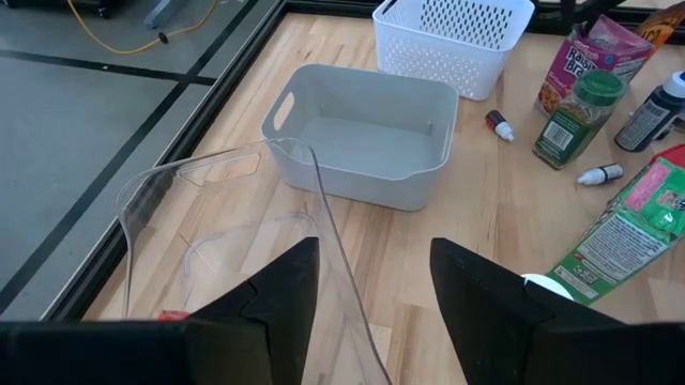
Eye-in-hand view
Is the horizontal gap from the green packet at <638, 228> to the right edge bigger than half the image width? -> no
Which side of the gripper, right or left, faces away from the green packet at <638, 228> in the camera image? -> left
